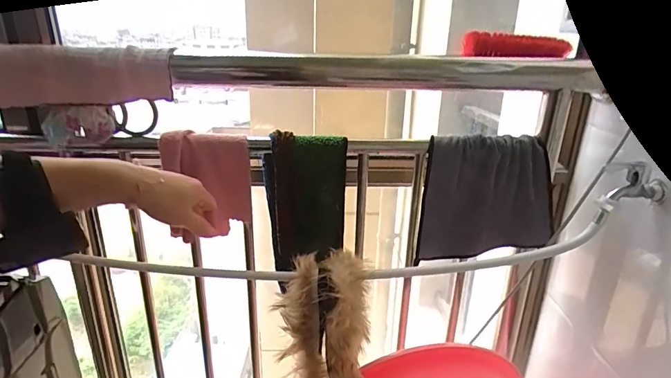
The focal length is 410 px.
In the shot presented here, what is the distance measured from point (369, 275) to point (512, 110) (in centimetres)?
84.4

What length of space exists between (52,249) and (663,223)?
0.85 m

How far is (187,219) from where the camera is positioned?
0.47 metres

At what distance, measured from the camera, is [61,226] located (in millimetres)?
382

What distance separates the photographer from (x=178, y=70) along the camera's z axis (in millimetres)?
833

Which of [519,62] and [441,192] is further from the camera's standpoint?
[441,192]

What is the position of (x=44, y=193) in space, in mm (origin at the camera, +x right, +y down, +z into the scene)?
(-267, 4, 372)

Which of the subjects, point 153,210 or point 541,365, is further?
point 541,365

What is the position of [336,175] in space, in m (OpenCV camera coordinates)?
(0.002, -0.028, 0.841)

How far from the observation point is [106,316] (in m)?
1.07

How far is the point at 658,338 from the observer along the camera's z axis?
0.88 metres

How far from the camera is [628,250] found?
881 mm

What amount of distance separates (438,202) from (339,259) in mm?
250

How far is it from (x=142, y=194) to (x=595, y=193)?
28.16 inches

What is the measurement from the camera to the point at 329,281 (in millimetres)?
702

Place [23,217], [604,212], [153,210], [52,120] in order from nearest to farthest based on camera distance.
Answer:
[23,217]
[153,210]
[604,212]
[52,120]

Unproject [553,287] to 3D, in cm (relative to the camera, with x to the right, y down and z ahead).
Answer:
(54.6, 24.6, 101.6)

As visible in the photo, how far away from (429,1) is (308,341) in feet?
8.12

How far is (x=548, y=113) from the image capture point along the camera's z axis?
781mm

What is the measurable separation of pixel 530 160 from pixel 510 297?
1.083 feet

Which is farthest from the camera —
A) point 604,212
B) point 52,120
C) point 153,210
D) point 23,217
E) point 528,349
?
point 528,349

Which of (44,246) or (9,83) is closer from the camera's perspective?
(44,246)

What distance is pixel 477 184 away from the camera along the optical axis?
81.5cm
